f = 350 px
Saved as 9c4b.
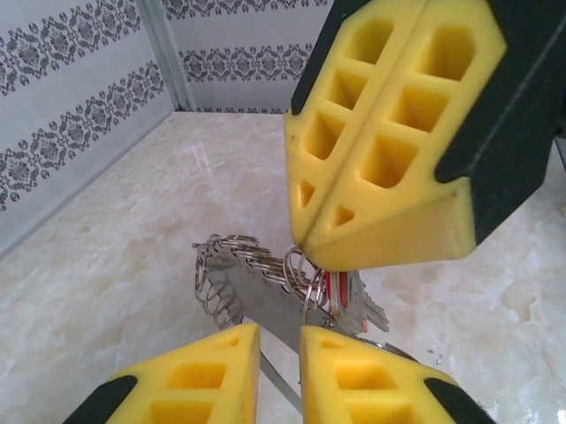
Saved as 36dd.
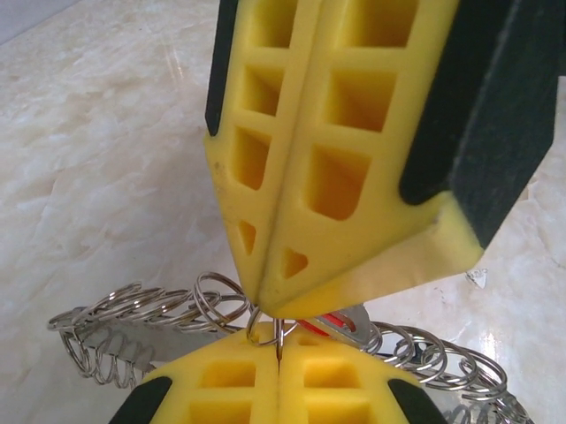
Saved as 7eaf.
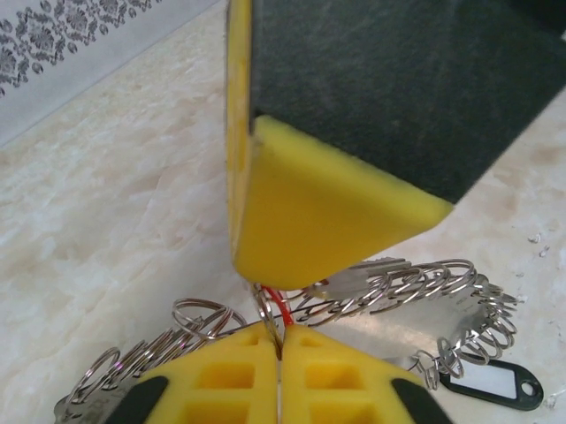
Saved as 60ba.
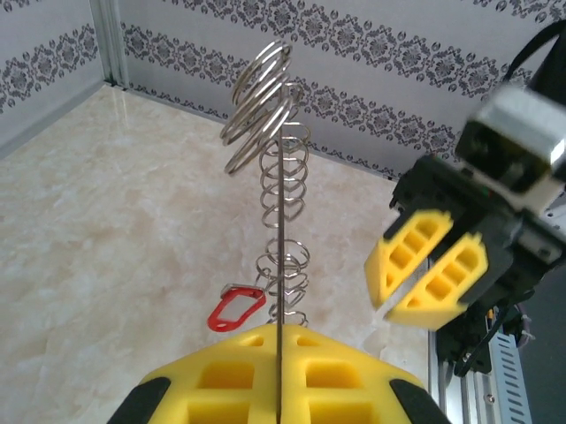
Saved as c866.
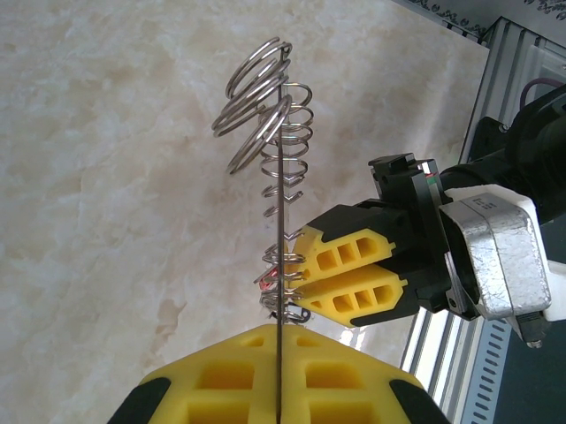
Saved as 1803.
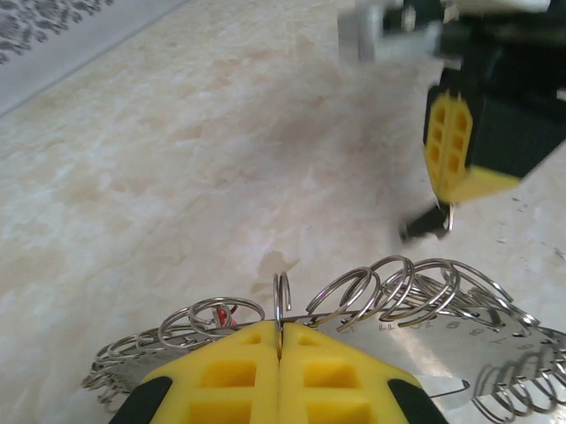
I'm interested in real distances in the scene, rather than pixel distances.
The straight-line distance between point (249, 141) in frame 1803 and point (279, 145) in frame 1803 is 1.3 in.
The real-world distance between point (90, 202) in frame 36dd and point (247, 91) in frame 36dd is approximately 10.5 in.
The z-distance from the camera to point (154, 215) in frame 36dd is 10.8 in.
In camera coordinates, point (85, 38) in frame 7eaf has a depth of 20.2 in.
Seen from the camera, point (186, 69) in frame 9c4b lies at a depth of 31.4 in.
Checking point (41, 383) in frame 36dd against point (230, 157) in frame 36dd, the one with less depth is point (230, 157) in frame 36dd.
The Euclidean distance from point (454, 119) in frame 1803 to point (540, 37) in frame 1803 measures 2.0 in.
